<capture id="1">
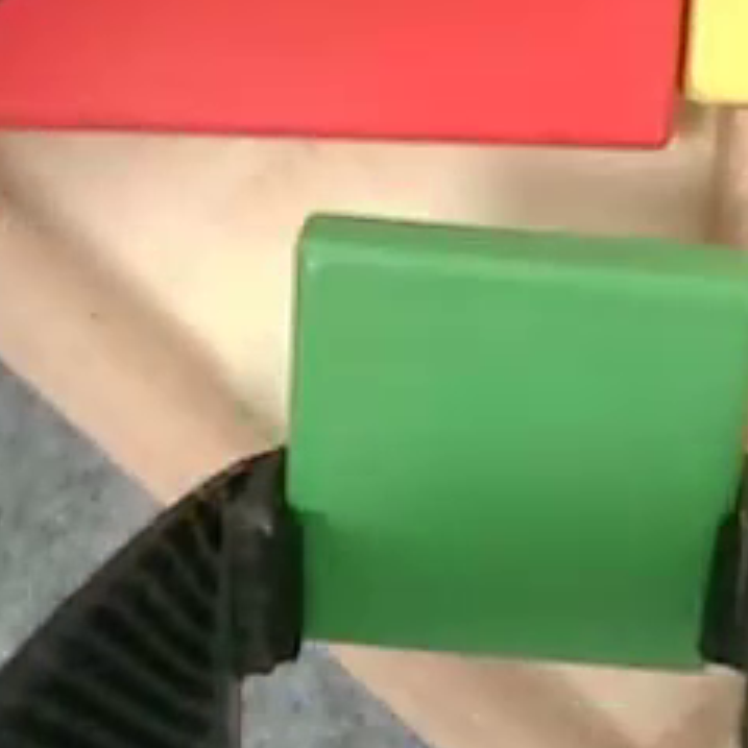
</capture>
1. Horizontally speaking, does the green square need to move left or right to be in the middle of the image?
left
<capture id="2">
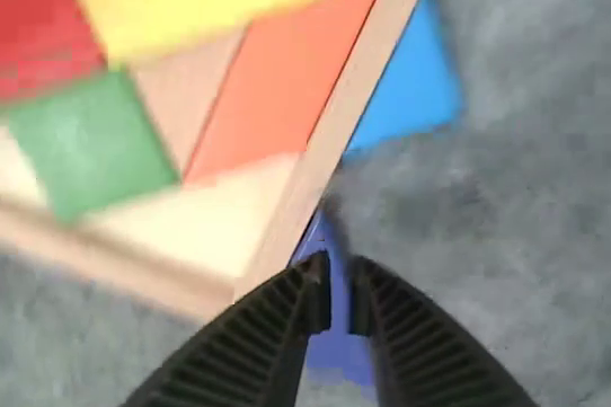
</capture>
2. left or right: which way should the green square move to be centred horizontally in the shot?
right
